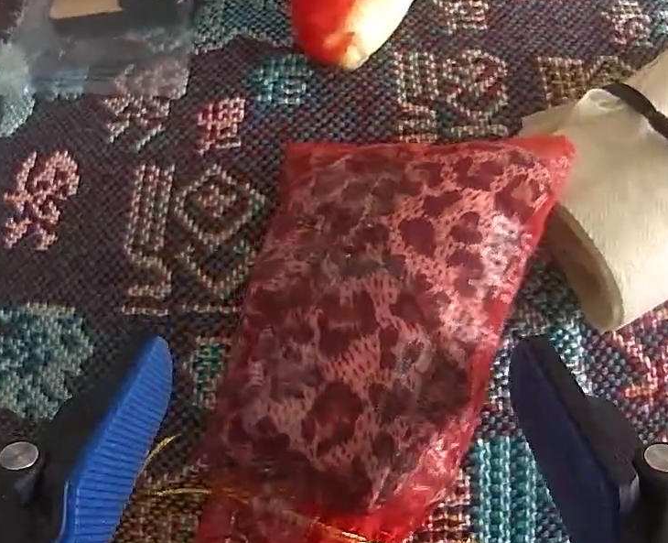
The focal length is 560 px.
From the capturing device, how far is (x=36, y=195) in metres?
0.198

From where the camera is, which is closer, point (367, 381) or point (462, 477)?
point (367, 381)

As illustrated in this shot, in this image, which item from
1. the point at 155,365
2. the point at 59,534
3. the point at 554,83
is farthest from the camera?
the point at 554,83

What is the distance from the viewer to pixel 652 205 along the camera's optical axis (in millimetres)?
134

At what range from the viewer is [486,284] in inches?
4.83

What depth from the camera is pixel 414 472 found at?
0.392 ft

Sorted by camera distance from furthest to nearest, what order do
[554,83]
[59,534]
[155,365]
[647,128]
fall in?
[554,83]
[647,128]
[155,365]
[59,534]

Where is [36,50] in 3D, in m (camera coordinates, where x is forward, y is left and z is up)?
(0.219, 0.138, 0.097)

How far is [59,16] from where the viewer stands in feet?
0.692

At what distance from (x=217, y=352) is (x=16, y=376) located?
78mm

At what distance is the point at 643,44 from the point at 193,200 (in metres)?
0.182

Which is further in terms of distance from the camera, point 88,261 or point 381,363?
point 88,261

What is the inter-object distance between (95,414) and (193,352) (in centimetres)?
8.8

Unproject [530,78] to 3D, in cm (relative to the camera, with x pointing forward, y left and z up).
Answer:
(18.6, -7.1, 6.8)

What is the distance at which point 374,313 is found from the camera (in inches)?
4.90

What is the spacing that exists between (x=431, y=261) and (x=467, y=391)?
0.030 metres

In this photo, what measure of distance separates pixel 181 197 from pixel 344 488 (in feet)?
0.377

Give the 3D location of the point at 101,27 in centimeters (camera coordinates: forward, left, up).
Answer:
(20.6, 9.8, 9.9)

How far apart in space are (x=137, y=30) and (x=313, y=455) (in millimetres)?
176

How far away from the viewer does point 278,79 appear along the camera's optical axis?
0.198 metres

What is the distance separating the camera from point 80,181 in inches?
7.79

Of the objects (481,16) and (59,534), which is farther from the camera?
(481,16)

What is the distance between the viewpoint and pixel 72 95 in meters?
0.210
